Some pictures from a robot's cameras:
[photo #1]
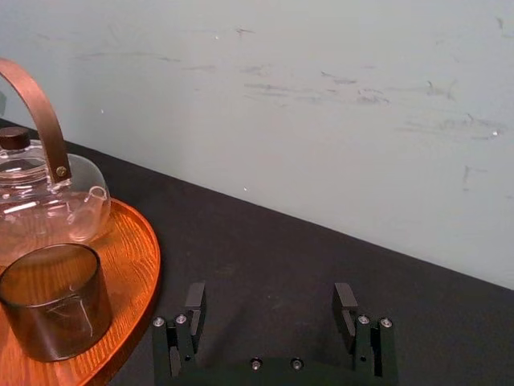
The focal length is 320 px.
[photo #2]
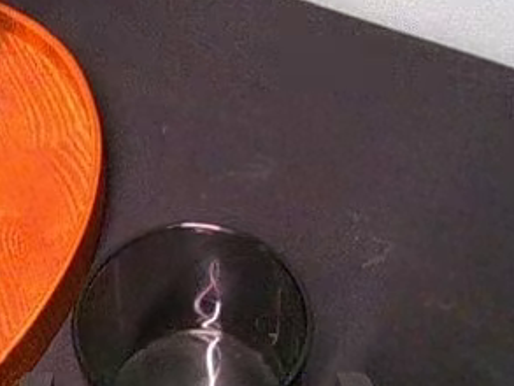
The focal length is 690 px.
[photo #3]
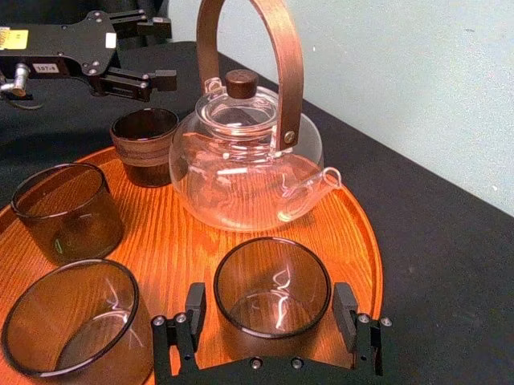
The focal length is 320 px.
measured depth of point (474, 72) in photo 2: 35.7 centimeters
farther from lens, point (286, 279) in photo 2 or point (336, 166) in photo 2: point (336, 166) in photo 2
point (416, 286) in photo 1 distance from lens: 32.4 centimeters
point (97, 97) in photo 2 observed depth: 34.0 centimeters
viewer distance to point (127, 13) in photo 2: 39.4 centimeters
